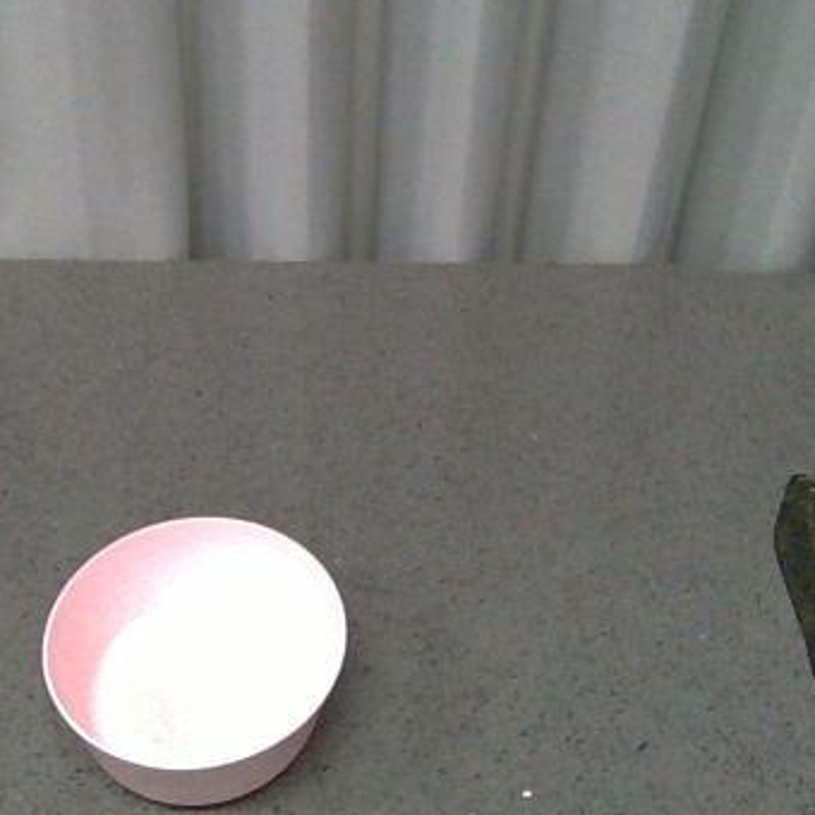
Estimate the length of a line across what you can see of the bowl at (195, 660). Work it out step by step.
True size ~ 12.2 cm
Opposite edges: (125, 785), (255, 523)
Apparent size = sqrt((255 - 125)**2 + (785 - 523)**2) = 292 px
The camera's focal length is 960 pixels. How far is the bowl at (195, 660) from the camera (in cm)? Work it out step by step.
Distance from the camera = focal length * true size / apparent size = 960 * 12.2 / 292 = 40.1 cm
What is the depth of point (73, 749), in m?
0.397
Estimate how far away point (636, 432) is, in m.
0.566
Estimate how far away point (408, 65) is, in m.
0.699
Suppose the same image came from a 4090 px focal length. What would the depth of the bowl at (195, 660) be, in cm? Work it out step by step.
Distance from the camera = focal length * true size / apparent size = 4090 * 12.2 / 292 = 170.9 cm
